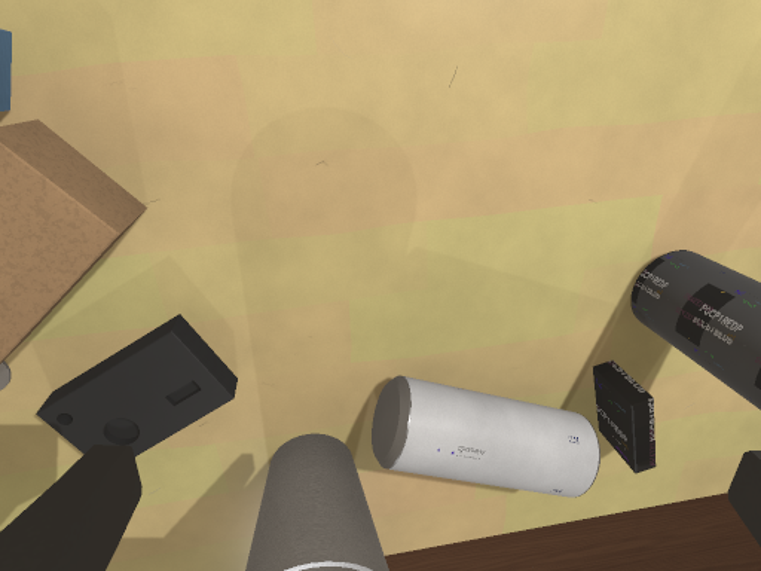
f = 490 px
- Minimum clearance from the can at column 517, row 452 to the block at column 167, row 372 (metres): 0.09 m
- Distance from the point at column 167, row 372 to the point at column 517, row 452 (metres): 0.20 m
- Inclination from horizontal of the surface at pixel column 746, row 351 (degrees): 90°
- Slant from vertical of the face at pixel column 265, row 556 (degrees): 7°
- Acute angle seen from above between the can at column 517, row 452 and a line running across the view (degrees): 19°
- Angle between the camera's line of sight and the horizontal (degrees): 65°
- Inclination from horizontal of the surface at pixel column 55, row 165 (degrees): 90°
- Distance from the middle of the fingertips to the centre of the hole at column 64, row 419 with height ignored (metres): 0.19 m
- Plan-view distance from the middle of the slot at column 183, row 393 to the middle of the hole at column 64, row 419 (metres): 0.06 m
